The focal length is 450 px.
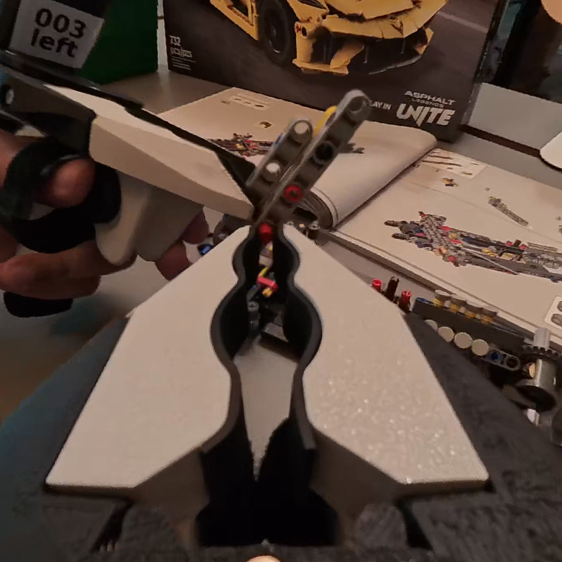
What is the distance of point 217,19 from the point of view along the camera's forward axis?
0.522 meters

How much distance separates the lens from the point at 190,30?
0.548 meters

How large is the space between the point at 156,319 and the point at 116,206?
0.096 m

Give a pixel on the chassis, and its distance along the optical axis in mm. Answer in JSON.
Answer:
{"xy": [483, 327], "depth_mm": 232}

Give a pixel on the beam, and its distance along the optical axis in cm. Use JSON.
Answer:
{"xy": [315, 158], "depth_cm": 14.1}

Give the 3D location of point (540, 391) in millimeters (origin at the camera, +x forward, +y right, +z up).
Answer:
(217, 123, -53)

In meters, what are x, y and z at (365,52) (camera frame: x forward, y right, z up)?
(0.460, 0.086, 0.234)

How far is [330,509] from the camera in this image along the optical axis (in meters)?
0.190

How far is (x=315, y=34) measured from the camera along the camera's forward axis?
47.5 centimetres

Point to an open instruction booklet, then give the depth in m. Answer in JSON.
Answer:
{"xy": [547, 264], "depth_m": 0.321}

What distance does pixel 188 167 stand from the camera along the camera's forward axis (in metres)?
0.150

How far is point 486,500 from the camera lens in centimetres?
6.3

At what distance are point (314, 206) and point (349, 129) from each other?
193mm

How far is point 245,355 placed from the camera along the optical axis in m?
0.251

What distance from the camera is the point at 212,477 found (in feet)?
0.232

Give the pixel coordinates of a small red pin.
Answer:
(265, 231)

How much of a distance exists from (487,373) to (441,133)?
316mm
